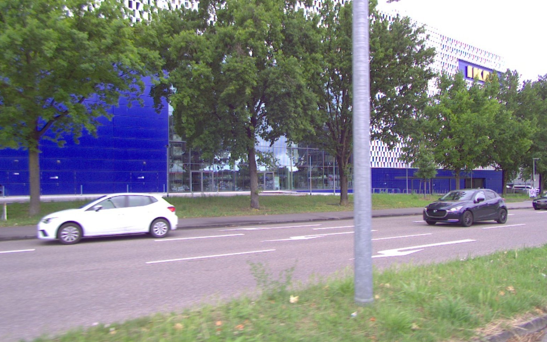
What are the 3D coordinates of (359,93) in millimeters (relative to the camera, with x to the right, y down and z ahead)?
(906, -782, 3722)

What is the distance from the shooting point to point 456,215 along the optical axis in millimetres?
13996

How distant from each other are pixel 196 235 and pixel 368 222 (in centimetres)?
777

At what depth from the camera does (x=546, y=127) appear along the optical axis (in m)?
45.0

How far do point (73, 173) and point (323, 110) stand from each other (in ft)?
75.0

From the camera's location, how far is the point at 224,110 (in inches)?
719

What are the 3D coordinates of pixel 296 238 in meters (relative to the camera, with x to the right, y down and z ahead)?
(0.64, 1.78, 9.51)

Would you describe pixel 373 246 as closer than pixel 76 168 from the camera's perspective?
Yes

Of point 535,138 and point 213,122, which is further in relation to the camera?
point 535,138

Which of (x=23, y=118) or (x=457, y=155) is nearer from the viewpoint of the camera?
(x=23, y=118)

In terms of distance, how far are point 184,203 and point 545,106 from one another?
59706 millimetres

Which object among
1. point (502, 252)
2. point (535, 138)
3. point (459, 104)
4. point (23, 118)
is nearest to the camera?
point (502, 252)

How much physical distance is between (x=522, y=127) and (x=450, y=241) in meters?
38.3

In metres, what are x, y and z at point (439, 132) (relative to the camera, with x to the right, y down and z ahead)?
(20.62, -4.50, 43.86)

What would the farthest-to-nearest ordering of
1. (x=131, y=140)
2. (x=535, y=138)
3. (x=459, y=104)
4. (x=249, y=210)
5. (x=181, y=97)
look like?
(x=535, y=138), (x=459, y=104), (x=131, y=140), (x=249, y=210), (x=181, y=97)

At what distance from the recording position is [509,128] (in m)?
39.3

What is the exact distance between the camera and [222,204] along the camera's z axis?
71.7 feet

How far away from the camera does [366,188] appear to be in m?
3.69

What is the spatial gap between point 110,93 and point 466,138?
35724 millimetres

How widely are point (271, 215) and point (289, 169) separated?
1046 inches

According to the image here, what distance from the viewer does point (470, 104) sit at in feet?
145

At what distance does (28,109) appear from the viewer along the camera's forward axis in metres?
16.0

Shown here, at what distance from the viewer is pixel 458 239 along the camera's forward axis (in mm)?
8914
